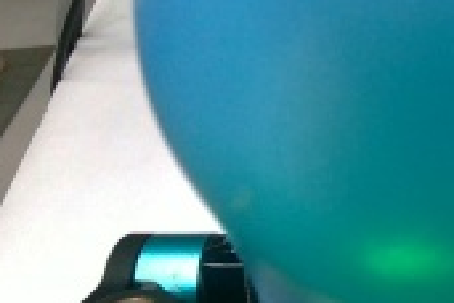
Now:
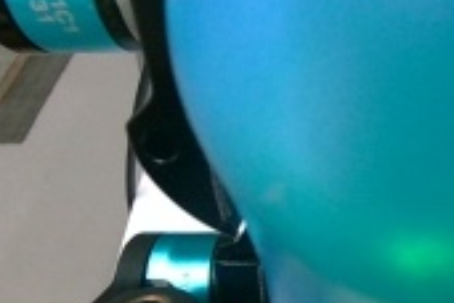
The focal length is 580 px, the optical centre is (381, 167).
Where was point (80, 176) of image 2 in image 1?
hidden
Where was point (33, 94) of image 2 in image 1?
out of view
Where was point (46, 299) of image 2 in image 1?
out of view
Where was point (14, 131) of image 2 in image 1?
out of view
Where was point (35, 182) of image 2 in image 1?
out of view
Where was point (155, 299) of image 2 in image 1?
on the gripper
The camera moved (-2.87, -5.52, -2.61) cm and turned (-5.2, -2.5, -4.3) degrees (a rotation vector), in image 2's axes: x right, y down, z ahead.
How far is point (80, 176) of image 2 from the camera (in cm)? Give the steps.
Same point in image 1: hidden, so can't triangulate
Depth ≈ 116.8 cm
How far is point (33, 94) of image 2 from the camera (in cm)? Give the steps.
Same point in image 1: out of view, so can't triangulate
Depth ≈ 133.3 cm
